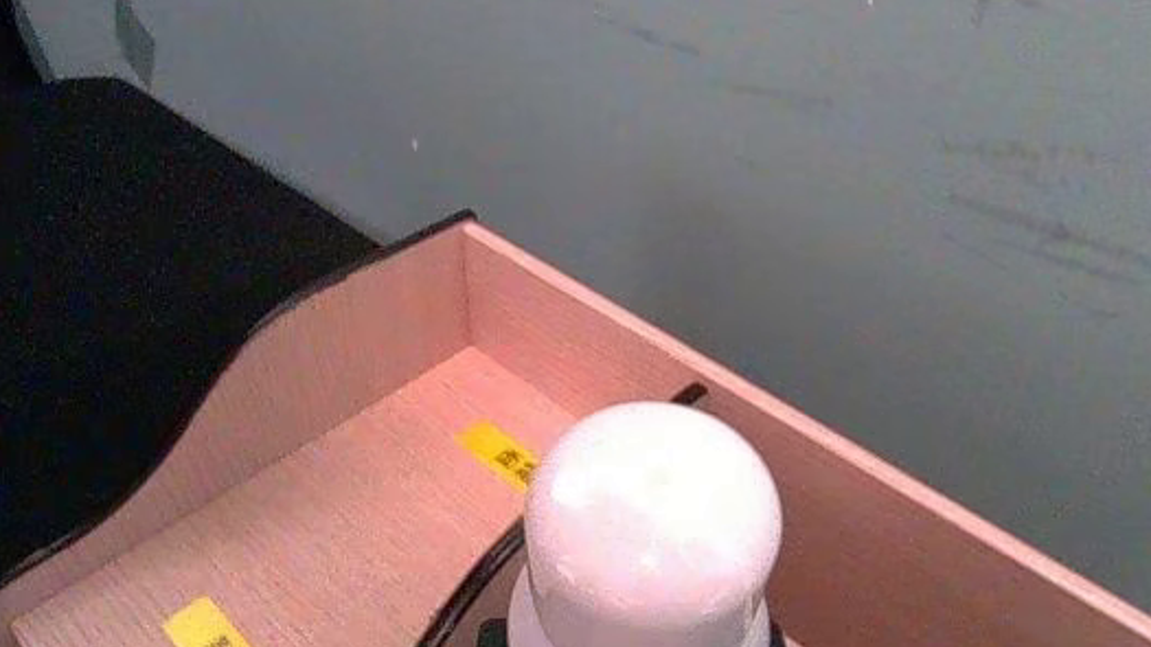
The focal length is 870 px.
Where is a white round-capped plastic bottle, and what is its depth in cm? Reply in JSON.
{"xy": [634, 621], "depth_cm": 10.8}
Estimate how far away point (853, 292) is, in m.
0.32
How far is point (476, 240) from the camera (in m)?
0.29
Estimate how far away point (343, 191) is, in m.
0.55
